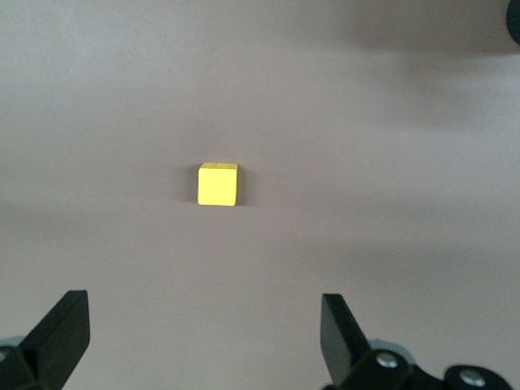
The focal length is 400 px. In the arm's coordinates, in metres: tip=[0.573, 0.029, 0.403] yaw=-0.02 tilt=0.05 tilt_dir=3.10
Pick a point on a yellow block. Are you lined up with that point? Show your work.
Yellow block: pixel (217, 177)
Going straight down, the gripper lands at: (237, 173)
Gap right in the picture ≈ -0.025 m
Gap up in the picture ≈ -0.004 m
Picture right, in the arm's axes = (cos(yaw), sin(yaw)) = (cos(-0.02), sin(-0.02)) = (1.000, -0.020)
Picture up, in the arm's axes = (-sin(yaw), cos(yaw)) = (0.020, 1.000)
Move = gap right × picture right + gap up × picture up = -0.025 × (1.000, -0.020) + (-0.004) × (0.020, 1.000) = (-0.025, -0.004) m
Target = tip + move = (0.573, 0.029) + (-0.025, -0.004) = (0.548, 0.025) m
Distance to move = √((-0.025)² + (-0.004)²) = 0.025 m
Lined up (within 0.02 m)? 0.025 ≥ 0.02, so no
